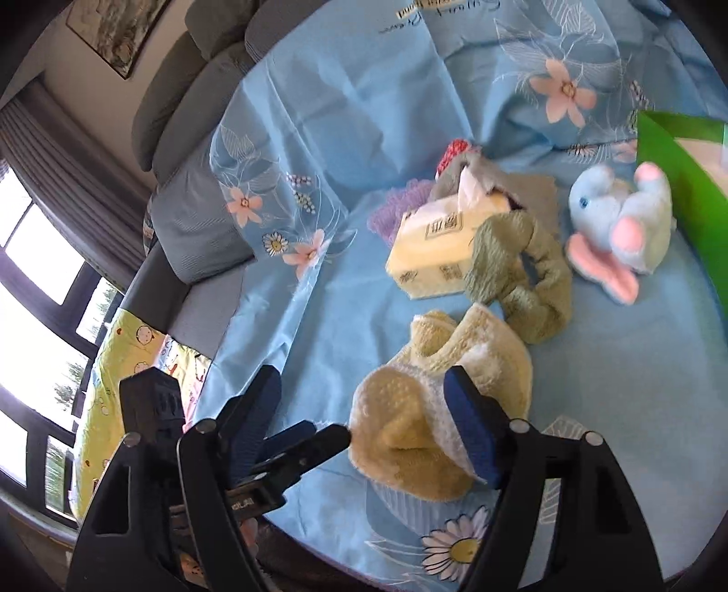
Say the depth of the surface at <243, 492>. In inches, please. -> 4.0 in
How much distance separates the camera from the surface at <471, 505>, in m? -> 0.144 m
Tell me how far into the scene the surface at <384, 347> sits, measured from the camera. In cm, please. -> 27.3 cm
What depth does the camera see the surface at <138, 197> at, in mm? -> 1107 mm
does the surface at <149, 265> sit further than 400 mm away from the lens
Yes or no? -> yes
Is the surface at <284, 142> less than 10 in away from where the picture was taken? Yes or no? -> no
